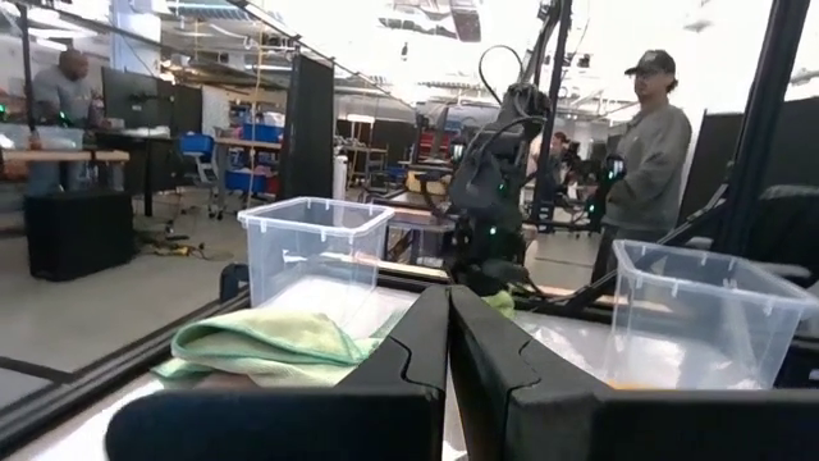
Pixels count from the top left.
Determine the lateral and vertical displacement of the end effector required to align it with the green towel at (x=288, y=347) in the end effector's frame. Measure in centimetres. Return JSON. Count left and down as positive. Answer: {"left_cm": 13.9, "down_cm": 20.0}
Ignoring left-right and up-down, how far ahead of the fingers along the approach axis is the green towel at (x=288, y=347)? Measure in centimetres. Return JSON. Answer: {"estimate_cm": 26.4}
